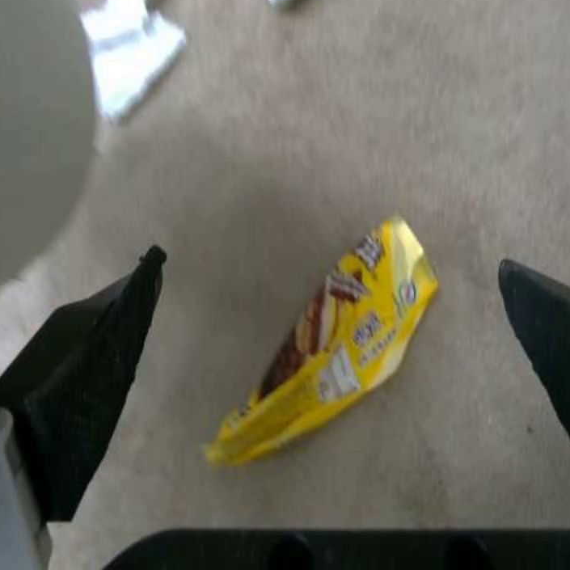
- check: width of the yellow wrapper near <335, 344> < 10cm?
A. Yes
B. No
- A.
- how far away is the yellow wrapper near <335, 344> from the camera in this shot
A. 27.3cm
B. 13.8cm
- A.
